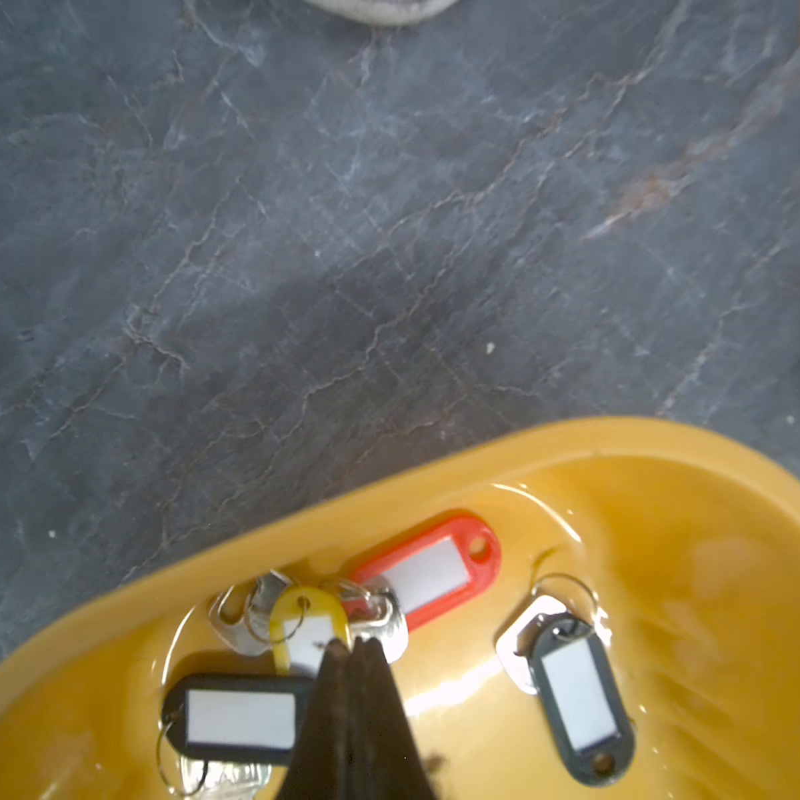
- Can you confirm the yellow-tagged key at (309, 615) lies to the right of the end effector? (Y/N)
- N
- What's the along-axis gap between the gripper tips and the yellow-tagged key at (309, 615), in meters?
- Around 0.022 m forward.
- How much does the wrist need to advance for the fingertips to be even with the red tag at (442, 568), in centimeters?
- Still 3.2 cm.
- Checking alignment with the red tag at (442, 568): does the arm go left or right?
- Pretty sure it's right.
